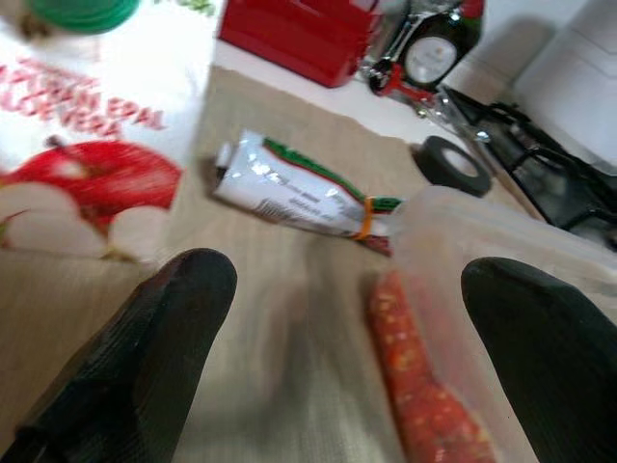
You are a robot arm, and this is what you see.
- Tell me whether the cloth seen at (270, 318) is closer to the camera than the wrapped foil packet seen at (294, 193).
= Yes
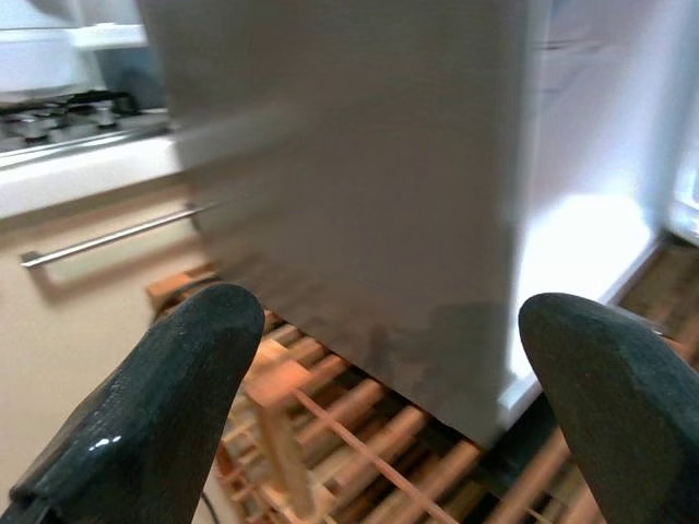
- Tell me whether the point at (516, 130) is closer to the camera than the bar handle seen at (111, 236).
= Yes
